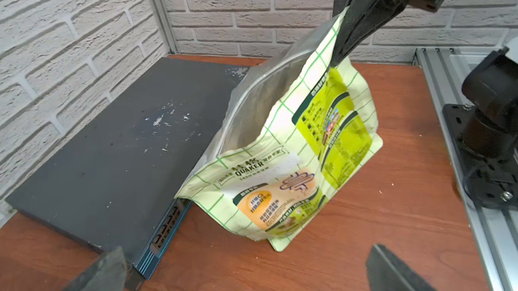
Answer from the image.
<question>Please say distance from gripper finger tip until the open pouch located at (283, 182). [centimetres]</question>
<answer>13.7 centimeters</answer>
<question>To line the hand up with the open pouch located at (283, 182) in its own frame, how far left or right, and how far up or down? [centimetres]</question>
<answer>right by 3.2 centimeters, then down by 6.9 centimeters</answer>
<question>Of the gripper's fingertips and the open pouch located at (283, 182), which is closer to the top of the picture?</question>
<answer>the open pouch located at (283, 182)</answer>
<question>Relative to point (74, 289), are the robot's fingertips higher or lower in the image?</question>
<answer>higher</answer>
